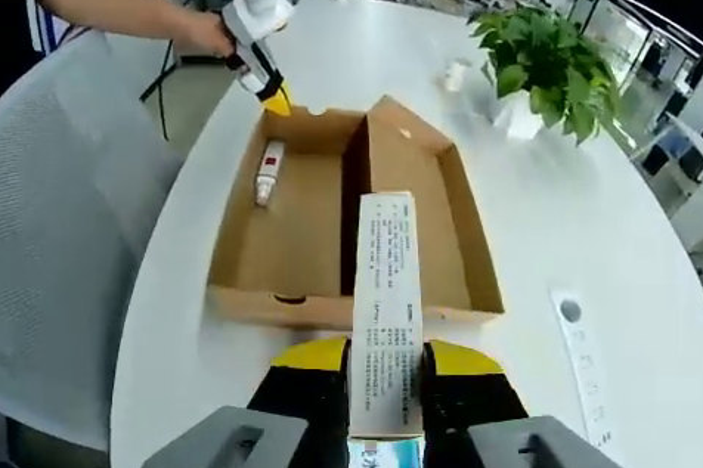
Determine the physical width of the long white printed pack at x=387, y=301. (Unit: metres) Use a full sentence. In reality, the long white printed pack at x=387, y=301 is 0.026 m wide.
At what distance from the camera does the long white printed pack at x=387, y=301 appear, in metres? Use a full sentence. The long white printed pack at x=387, y=301 is at a depth of 0.117 m.
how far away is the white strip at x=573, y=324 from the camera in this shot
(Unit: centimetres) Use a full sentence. The distance between the lens and the white strip at x=573, y=324 is 37.5 cm.
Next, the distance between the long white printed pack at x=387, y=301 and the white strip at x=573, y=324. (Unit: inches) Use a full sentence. A straight line from the long white printed pack at x=387, y=301 to the white strip at x=573, y=324 would be 16.0 in long.
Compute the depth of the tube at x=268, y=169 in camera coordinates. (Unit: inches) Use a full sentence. The z-distance from the camera to the tube at x=268, y=169 is 16.2 in.
